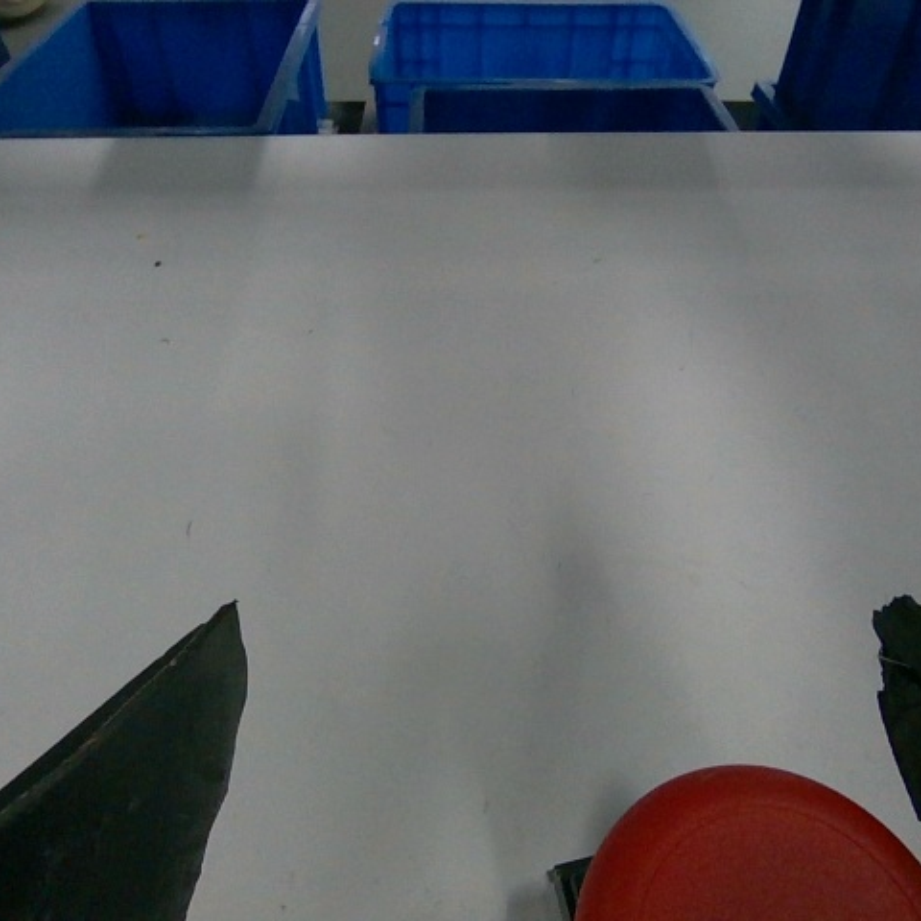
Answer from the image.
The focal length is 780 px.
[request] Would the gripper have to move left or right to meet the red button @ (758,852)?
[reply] Right.
